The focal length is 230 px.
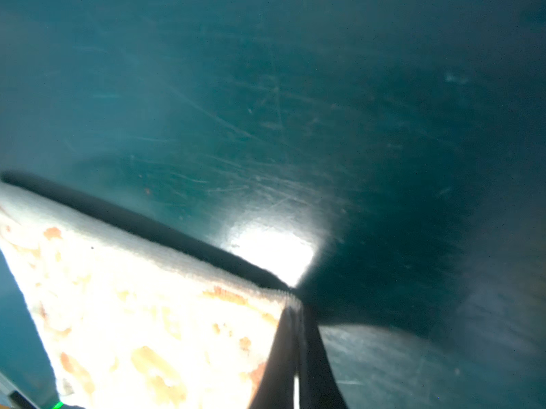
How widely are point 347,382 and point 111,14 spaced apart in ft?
0.54

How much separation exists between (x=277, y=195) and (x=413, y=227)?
44mm

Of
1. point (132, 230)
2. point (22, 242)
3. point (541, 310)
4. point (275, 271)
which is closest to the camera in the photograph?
point (541, 310)

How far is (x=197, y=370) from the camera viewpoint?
0.14 m

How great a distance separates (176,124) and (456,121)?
9.1cm

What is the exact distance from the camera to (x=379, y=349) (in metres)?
0.09

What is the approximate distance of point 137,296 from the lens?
0.14 meters

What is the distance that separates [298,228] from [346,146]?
32mm

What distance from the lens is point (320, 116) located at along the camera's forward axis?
2.56 inches

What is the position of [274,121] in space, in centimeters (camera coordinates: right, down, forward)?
(0.1, -2.5, 7.2)

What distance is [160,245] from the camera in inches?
4.78

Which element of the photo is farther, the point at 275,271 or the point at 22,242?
the point at 22,242

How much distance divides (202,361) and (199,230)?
72 mm

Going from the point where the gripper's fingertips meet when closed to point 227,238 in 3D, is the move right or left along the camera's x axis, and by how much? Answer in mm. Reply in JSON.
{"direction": "left", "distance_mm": 26}

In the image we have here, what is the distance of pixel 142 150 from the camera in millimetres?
104

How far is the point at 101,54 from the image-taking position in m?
0.09

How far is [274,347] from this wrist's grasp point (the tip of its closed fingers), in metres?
0.02

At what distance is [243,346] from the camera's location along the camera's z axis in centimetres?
11.1

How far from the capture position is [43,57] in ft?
0.36

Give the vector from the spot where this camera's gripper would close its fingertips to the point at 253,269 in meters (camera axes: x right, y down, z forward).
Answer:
(-0.015, -0.019, 0.003)

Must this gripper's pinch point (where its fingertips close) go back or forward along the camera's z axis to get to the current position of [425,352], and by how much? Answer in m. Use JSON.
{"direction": "back", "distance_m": 0.019}

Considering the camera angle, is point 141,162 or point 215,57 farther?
point 141,162

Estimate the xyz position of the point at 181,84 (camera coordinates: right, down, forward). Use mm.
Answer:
(-32, -40, 83)

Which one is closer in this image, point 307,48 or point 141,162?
point 307,48

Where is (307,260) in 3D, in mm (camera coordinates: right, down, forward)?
(13, 19, 86)

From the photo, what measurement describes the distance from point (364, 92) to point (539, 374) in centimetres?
9.2

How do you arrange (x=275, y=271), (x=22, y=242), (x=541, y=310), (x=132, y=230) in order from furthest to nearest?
(x=22, y=242) > (x=132, y=230) > (x=275, y=271) > (x=541, y=310)
